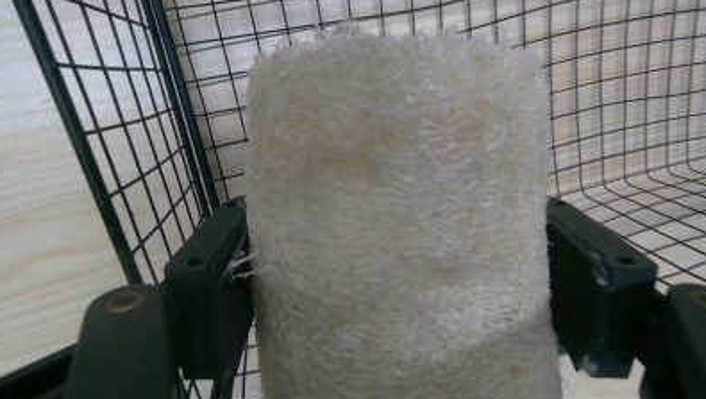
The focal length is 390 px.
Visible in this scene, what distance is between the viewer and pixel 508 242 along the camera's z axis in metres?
0.067

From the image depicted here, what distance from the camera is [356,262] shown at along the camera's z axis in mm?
65

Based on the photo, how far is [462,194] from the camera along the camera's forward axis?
0.064m

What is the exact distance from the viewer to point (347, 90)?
6.1cm

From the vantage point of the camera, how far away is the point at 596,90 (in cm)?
18.9

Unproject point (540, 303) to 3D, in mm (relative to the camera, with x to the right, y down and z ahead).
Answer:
(35, 19, 71)

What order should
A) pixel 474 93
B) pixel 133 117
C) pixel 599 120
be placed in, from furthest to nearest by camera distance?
pixel 599 120, pixel 133 117, pixel 474 93

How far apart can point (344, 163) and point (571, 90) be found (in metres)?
0.170

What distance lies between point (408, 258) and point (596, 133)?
180 millimetres

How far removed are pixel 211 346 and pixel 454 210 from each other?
49 millimetres

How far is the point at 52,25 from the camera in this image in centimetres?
13.6

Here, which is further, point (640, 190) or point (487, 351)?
point (640, 190)

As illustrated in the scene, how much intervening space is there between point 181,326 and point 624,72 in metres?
0.222

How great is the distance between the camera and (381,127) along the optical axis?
0.061 metres

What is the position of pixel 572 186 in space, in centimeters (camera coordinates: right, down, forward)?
(11.4, -0.7, 20.1)

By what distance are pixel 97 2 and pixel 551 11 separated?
186 millimetres

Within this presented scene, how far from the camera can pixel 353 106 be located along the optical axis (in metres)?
0.061

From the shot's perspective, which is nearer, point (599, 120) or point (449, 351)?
point (449, 351)

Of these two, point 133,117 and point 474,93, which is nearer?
point 474,93

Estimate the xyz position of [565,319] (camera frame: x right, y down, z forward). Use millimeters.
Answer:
(43, 24, 79)

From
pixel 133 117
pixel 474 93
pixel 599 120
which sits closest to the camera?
pixel 474 93

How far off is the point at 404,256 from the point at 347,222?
1.1 cm

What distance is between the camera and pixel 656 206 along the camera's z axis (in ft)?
0.705
